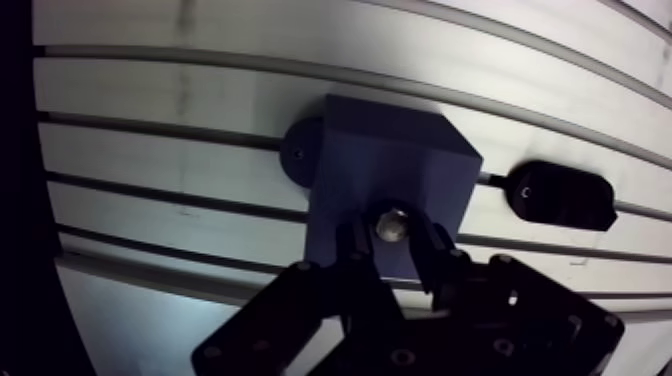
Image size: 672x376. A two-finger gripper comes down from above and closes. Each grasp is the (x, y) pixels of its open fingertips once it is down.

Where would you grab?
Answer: [[558, 227], [573, 159]]

